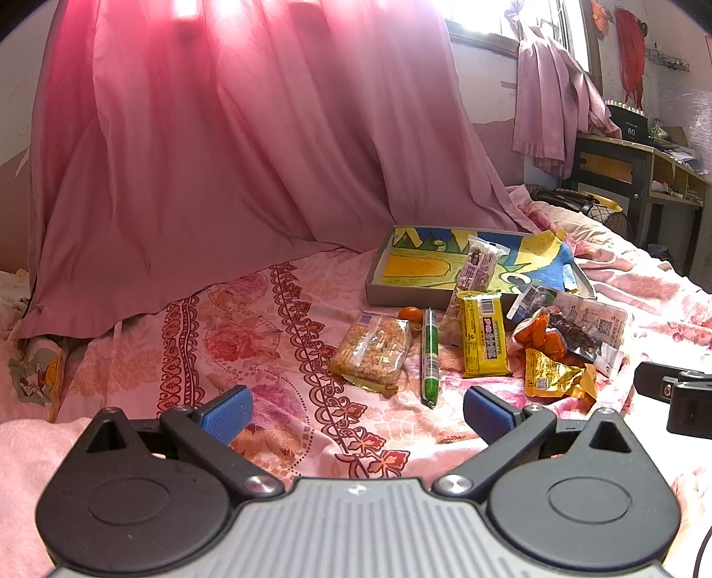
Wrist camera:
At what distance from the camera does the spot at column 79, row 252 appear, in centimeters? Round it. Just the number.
43

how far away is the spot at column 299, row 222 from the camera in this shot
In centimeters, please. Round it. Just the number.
69

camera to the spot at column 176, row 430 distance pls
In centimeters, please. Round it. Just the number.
8

